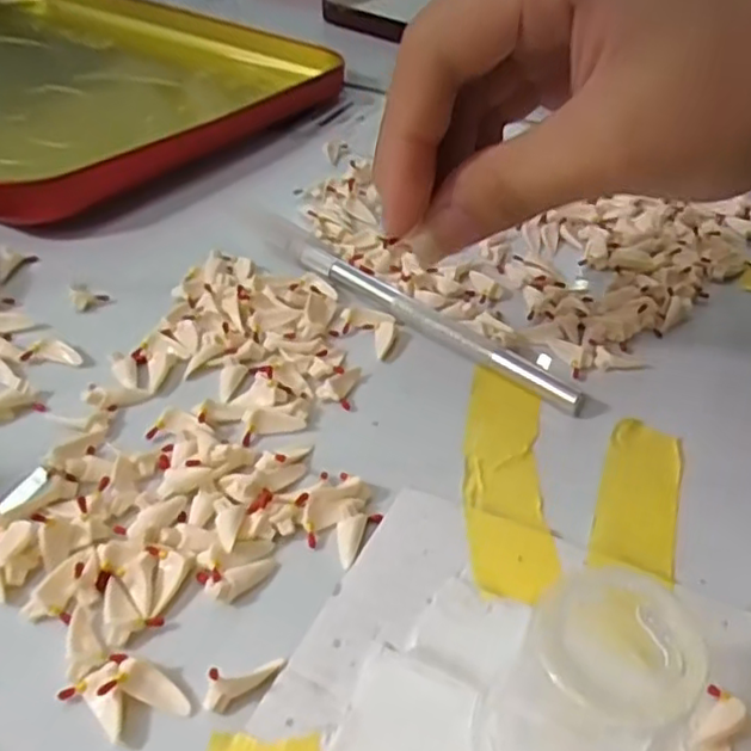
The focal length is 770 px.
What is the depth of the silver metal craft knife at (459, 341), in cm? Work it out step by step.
Opposite edges: (300, 253), (583, 407)
Physical span parallel to the image plane ≈ 10.0 cm
Apparent span = sqrt((583 - 300)^2 + (407 - 253)^2) = 322 px
Depth = focal length * physical span / apparent span = 770 * 10.0 / 322 = 23.9 cm
